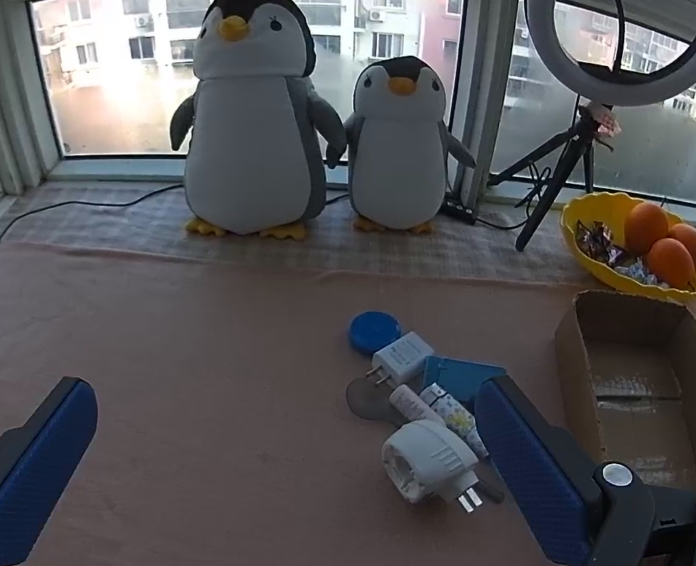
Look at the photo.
Operator: Given the tube seen at (416, 408) and the blue lid seen at (375, 331), return the one farther from the camera.
Robot: I think the blue lid.
Operator: camera-to-point at (452, 91) minus camera-to-blue case seen at (459, 373)? Round it.
Robot: I'd say 18 cm.
Operator: Let me know the depth of the charger seen at (401, 359). Round it.
Robot: It's 39 cm away.
Operator: For this image, determine the depth of the cardboard box seen at (580, 340). Round it.
Robot: That's 36 cm.
Operator: What's the distance to the white plug seen at (427, 461) from the camera position? Round it.
Robot: Approximately 29 cm.
